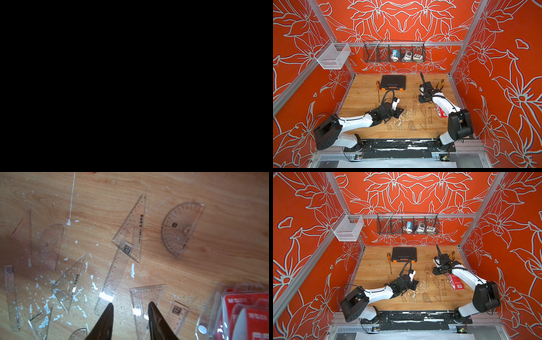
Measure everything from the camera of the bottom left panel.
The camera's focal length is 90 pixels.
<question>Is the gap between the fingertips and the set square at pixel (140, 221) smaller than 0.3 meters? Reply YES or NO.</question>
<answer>YES</answer>
